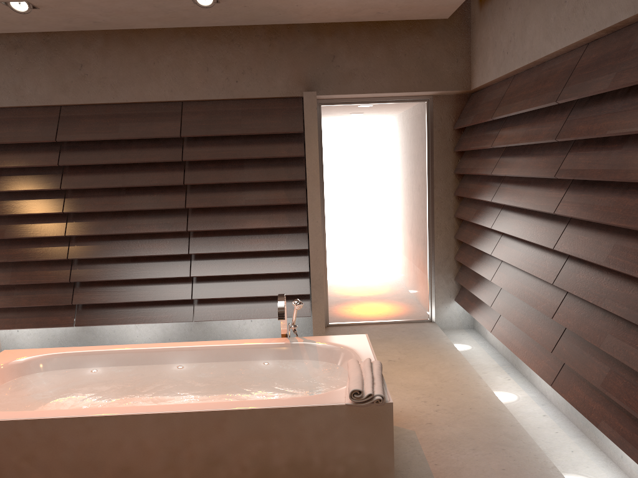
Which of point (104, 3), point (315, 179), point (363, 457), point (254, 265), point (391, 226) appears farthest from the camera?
point (391, 226)

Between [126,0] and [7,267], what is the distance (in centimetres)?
247

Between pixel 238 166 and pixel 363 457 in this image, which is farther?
pixel 238 166

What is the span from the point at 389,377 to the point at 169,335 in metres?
2.06

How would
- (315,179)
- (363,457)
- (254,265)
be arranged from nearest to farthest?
(363,457) → (315,179) → (254,265)

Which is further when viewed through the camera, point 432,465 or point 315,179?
point 315,179

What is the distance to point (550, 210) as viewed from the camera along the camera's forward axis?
9.62 ft

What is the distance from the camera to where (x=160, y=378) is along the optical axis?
2761 millimetres

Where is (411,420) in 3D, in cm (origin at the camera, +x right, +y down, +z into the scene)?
(52, 102, 311)

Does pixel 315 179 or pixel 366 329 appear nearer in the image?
pixel 315 179

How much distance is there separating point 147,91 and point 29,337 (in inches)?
92.0

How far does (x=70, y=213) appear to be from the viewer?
14.9ft

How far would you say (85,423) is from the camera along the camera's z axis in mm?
2164

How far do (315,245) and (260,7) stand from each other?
1771 mm

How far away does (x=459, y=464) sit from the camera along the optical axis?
2636 mm

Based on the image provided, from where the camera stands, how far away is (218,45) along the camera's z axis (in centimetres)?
438

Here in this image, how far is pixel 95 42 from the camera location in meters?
4.35

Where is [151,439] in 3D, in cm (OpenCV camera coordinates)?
(-66, 79, 218)

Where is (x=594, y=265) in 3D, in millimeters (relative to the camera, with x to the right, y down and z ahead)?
(1324, 127, 2654)

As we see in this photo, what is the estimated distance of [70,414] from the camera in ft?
7.15

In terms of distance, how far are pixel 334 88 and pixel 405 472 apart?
2975 millimetres

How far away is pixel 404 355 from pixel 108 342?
2.53 meters

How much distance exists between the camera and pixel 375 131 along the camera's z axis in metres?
4.78
